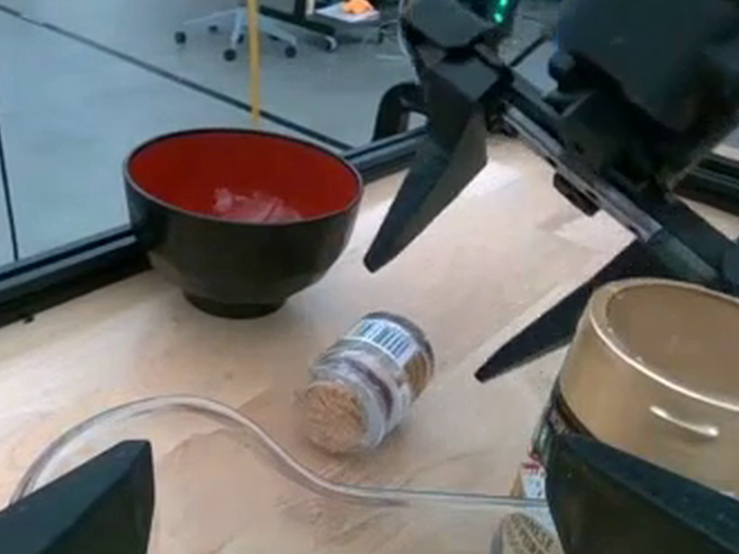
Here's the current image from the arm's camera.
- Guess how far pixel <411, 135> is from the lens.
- The distance from the camera to pixel <411, 135> is 56.7 cm.
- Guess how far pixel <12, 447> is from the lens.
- The distance from the camera to pixel <12, 447> is 25.1 cm.
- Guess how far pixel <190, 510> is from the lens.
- The distance from the camera to pixel <190, 510> is 24.3 cm.
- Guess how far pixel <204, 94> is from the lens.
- The distance from the camera to pixel <204, 94> is 324.3 cm.
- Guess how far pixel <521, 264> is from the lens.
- The distance from the camera to pixel <521, 264> is 45.0 cm.
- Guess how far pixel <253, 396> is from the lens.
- The distance from the camera to pixel <253, 396> is 30.3 cm.
